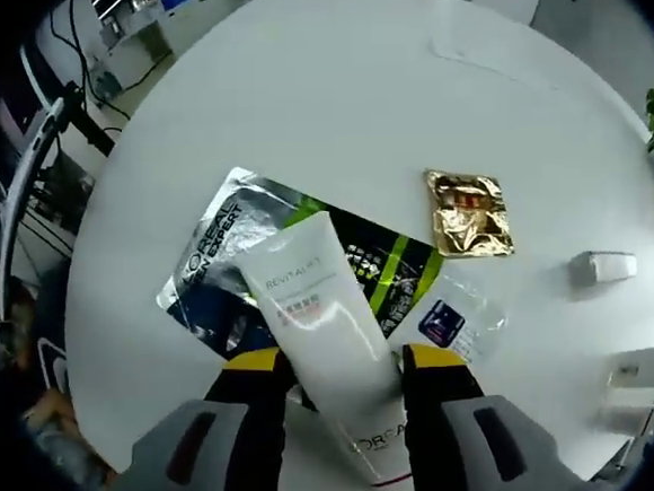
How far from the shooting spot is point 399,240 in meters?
0.138

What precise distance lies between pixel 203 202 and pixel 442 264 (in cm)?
17.7

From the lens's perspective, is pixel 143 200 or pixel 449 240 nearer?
pixel 449 240

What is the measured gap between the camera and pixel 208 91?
0.222 metres

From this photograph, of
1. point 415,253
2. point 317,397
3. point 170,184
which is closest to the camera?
point 317,397

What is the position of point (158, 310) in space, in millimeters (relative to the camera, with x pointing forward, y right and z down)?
(146, -131, 51)

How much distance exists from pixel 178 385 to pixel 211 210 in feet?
0.444

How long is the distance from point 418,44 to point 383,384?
14.42 inches

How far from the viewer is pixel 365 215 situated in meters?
0.149

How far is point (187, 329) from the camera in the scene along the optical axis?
139 mm

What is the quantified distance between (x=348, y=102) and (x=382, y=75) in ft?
0.200

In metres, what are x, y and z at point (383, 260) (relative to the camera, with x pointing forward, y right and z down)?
(0.135, 0.033, 0.009)

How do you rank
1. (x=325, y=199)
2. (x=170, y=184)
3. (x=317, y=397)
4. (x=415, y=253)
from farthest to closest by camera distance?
1. (x=170, y=184)
2. (x=325, y=199)
3. (x=415, y=253)
4. (x=317, y=397)

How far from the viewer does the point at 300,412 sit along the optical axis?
0.116m

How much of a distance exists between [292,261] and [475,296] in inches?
4.39

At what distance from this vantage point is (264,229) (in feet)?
0.502

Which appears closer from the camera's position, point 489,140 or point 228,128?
point 489,140

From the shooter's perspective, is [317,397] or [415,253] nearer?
[317,397]

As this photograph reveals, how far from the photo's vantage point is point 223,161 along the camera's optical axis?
0.178 meters

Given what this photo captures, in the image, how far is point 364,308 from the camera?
0.105m

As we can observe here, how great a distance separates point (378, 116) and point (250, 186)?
11.8cm

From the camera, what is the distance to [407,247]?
13.6 centimetres

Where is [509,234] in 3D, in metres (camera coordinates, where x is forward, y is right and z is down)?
(0.133, 0.128, -0.007)
